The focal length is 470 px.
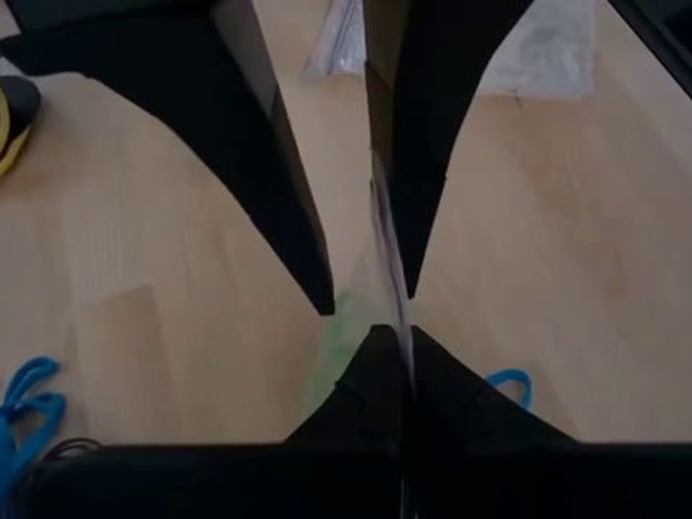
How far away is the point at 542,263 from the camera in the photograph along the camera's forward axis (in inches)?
9.47

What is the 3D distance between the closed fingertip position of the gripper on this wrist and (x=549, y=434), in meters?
0.050

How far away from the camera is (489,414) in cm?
6.4

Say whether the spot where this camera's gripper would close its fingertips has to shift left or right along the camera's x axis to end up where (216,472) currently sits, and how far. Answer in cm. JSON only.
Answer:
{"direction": "left", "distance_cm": 2.3}

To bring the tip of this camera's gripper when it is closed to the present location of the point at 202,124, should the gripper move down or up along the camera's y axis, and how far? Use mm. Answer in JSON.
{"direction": "up", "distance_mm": 42}

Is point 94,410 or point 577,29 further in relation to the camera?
point 577,29

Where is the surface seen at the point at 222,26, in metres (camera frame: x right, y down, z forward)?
(-0.017, -0.032, 0.065)

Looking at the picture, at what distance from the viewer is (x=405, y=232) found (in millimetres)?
100

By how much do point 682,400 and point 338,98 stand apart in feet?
0.808

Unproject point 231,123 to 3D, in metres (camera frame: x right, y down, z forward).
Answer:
(-0.019, -0.023, 0.078)

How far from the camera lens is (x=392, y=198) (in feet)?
0.313

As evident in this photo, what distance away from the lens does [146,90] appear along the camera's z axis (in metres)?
0.070

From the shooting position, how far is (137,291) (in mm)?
253

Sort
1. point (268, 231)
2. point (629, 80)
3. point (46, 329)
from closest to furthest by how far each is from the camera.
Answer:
1. point (268, 231)
2. point (46, 329)
3. point (629, 80)

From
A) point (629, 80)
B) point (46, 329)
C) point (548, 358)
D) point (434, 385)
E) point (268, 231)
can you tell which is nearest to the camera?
point (434, 385)

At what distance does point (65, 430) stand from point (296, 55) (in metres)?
0.255

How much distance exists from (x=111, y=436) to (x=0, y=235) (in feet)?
0.463

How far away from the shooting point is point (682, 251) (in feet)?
0.777

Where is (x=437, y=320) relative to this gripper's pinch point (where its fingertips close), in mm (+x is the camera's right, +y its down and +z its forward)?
(32, 11, 124)

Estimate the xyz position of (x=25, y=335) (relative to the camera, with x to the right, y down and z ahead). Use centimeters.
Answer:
(-16.9, 4.0, 24.8)

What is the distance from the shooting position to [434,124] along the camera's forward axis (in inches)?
3.33

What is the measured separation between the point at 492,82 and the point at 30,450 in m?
0.310

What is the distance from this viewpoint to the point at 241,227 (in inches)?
10.37

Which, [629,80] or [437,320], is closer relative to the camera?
[437,320]

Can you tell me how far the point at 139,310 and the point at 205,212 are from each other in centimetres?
6.4

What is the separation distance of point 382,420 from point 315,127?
247 mm

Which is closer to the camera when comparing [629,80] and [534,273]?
[534,273]
